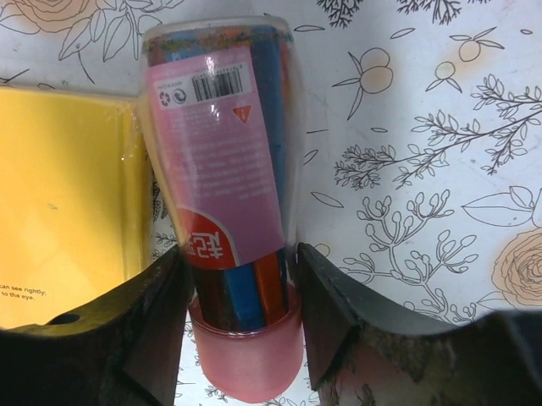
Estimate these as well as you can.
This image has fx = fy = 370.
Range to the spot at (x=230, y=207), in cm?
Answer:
From where the picture was taken, the spot at (x=230, y=207) is about 10.8 centimeters away.
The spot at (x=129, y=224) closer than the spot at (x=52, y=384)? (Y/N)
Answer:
N
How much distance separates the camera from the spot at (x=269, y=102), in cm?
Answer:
In this image, the depth of the spot at (x=269, y=102) is roughly 10.3 centimeters.
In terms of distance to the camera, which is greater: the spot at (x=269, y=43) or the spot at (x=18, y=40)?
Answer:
Of the pair the spot at (x=269, y=43) and the spot at (x=18, y=40), the one farther out is the spot at (x=18, y=40).
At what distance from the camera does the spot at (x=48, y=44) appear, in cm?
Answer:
From the lens, the spot at (x=48, y=44) is about 12.9 centimeters away.
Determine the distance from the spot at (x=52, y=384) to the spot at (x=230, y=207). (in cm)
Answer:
The straight-line distance between the spot at (x=52, y=384) and the spot at (x=230, y=207) is 6.7 centimeters.
